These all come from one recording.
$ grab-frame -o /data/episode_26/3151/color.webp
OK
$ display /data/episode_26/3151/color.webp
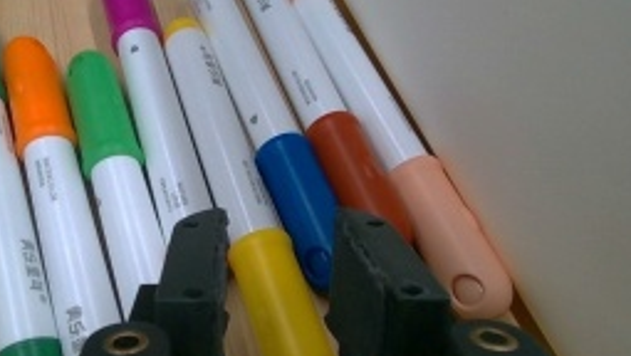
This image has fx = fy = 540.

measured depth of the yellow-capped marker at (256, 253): 134 mm
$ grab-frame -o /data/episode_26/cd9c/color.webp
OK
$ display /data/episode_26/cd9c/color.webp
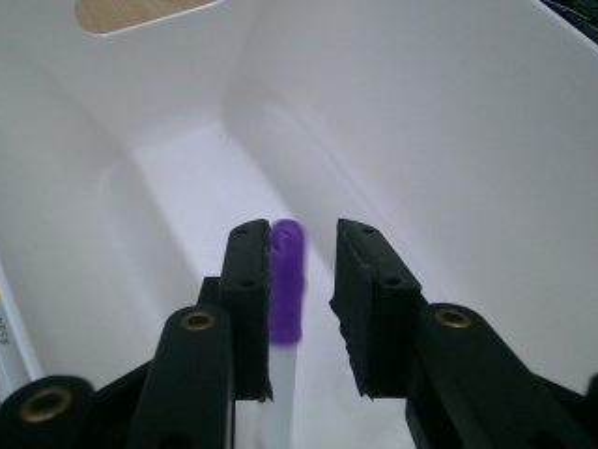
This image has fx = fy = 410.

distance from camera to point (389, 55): 209 mm
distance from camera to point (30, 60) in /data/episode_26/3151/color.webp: 158 mm
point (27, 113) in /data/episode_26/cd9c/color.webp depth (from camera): 172 mm
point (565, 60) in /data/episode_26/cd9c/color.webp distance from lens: 149 mm
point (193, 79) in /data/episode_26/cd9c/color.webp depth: 243 mm
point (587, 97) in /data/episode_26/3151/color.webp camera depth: 113 mm
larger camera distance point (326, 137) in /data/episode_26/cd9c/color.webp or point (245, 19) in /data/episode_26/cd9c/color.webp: Point (326, 137) in /data/episode_26/cd9c/color.webp
